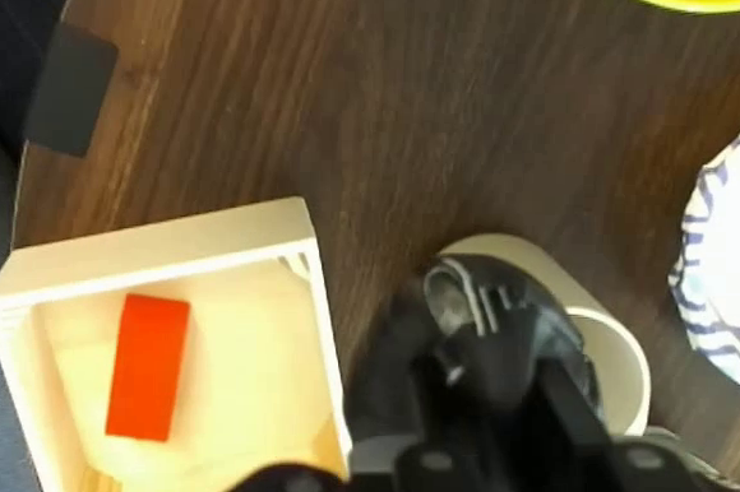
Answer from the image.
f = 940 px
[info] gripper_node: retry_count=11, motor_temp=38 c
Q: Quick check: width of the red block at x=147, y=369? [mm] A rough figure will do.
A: 30 mm
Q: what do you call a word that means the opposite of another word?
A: an antonym
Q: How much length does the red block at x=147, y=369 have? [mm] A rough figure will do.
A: 65 mm
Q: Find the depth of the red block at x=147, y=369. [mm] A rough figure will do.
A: 417 mm
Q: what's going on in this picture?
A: a dark gripper is over a pale cup-like object on a dark wood table, next to a light wooden box with a red block inside.
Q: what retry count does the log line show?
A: 11
